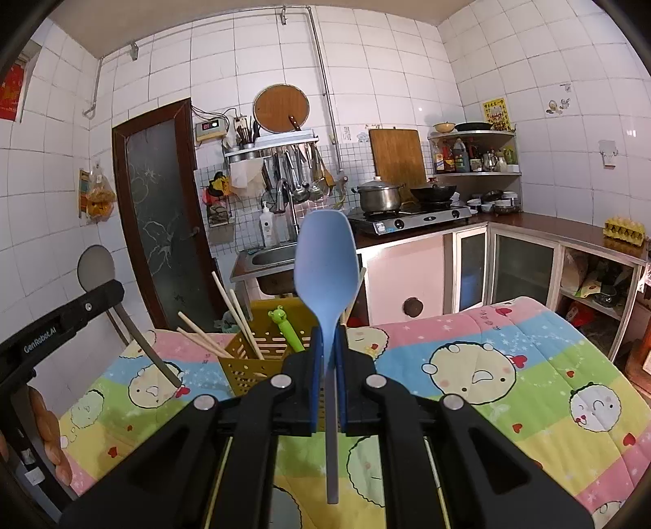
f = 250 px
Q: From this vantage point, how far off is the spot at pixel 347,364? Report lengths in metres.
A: Close to 0.091 m.
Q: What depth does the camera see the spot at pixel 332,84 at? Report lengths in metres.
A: Its depth is about 1.432 m.
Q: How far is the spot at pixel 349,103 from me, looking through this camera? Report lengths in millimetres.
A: Around 1499 mm.
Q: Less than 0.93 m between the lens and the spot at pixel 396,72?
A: No.
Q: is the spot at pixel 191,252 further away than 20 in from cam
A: Yes.
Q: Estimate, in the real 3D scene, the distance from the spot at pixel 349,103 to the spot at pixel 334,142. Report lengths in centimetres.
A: Looks like 34.6 cm.
